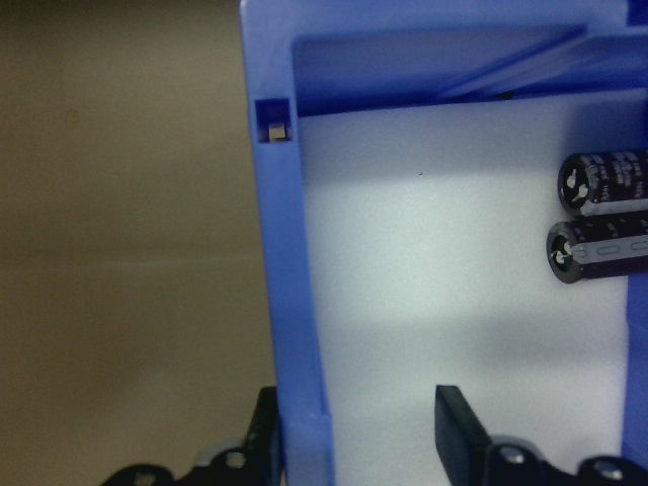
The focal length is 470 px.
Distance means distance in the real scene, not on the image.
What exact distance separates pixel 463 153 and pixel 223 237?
0.439ft

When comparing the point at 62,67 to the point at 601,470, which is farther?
the point at 62,67

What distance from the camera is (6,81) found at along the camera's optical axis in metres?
0.24

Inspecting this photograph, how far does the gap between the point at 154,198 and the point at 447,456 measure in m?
0.19

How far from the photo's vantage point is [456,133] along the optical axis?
0.24m

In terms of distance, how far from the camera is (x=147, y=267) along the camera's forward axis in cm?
25.6

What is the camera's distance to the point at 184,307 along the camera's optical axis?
0.26 metres

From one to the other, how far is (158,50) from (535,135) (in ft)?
0.65

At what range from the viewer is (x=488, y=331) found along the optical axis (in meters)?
0.25

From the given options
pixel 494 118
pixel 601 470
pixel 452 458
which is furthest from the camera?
pixel 494 118

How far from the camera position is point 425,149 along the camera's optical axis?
236 millimetres

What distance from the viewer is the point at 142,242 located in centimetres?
25.4

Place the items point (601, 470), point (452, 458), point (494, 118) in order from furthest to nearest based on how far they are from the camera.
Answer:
point (494, 118), point (452, 458), point (601, 470)

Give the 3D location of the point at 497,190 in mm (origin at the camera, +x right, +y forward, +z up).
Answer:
(88, 242, 27)

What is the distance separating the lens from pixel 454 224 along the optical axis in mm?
243

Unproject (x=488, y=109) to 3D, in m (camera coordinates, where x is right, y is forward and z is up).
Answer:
(0.081, 0.235, 0.067)

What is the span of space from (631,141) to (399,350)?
162mm

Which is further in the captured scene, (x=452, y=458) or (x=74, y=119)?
(x=74, y=119)

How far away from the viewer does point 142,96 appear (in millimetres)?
241

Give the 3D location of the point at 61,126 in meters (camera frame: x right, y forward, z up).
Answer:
(-0.139, 0.244, 0.061)

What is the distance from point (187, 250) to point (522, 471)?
199 mm

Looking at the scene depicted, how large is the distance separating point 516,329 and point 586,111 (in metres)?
0.12

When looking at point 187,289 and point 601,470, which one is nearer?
point 601,470
